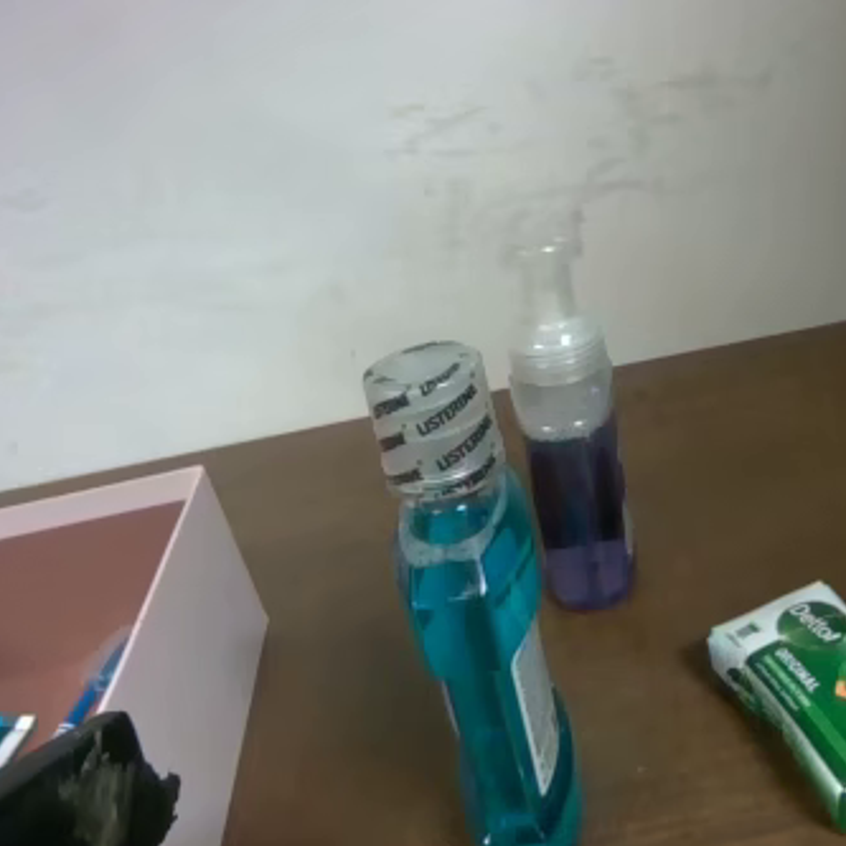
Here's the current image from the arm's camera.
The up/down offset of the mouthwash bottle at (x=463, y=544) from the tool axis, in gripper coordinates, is 3.8 cm down.
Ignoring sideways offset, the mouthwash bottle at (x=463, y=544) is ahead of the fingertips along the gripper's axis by 11.2 cm.
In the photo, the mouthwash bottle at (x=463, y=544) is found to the left of the gripper.
